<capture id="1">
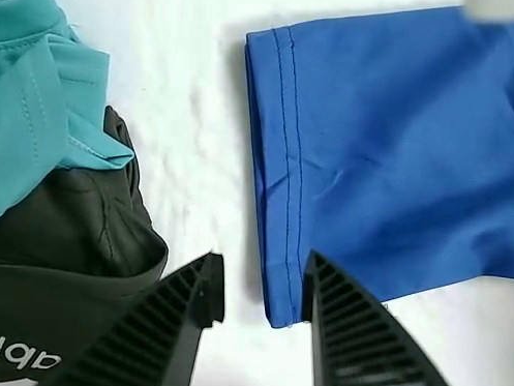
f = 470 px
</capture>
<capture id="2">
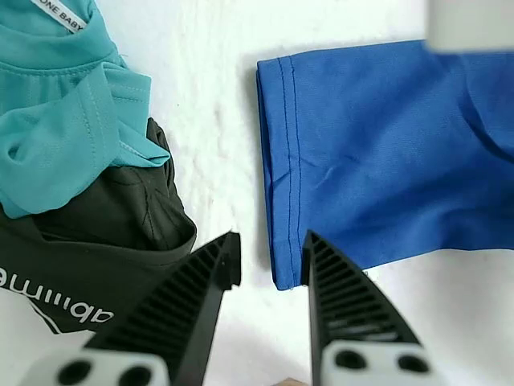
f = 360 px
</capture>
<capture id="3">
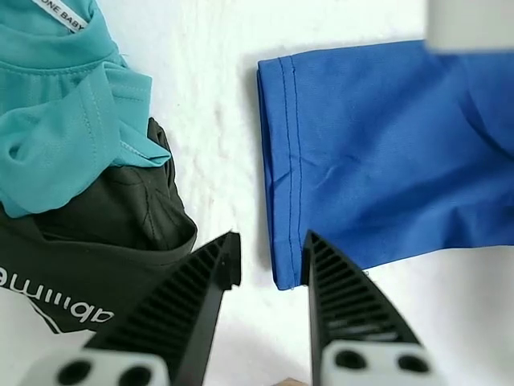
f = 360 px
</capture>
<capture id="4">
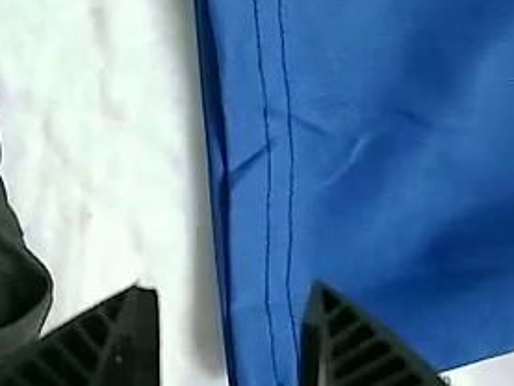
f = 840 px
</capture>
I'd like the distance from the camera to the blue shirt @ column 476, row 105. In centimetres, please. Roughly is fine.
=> 25
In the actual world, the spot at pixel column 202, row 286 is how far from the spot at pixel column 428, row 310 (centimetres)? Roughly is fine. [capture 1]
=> 19
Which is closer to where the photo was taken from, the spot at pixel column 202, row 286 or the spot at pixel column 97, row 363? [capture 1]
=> spot at pixel column 97, row 363
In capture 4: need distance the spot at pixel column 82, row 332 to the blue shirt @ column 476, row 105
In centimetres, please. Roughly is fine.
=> 16
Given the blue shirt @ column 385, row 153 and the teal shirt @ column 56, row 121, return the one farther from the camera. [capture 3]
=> blue shirt
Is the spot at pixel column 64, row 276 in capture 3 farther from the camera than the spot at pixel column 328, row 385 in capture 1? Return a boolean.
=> true
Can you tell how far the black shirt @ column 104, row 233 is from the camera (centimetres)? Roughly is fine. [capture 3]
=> 23
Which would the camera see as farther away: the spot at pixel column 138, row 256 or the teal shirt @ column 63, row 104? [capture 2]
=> spot at pixel column 138, row 256
